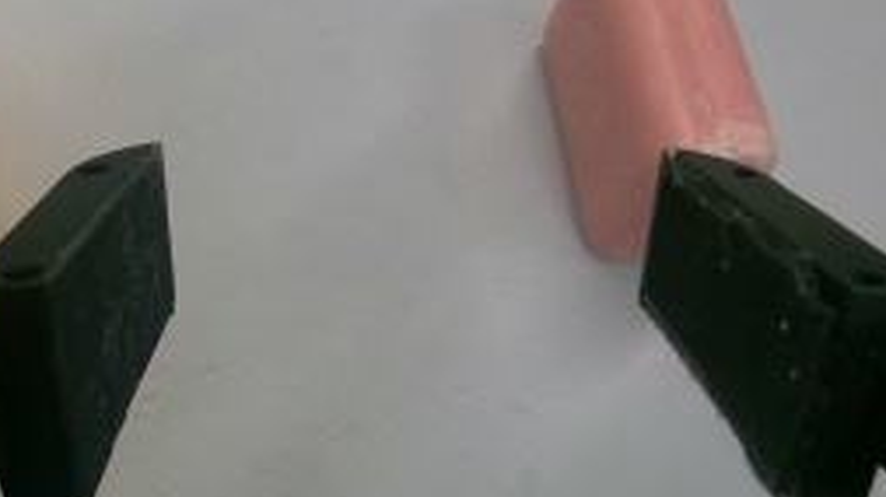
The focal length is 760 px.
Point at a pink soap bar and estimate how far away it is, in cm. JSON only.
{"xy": [646, 61], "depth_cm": 17.3}
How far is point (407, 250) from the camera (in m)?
0.205
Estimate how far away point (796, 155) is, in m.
0.227
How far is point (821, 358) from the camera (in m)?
0.074
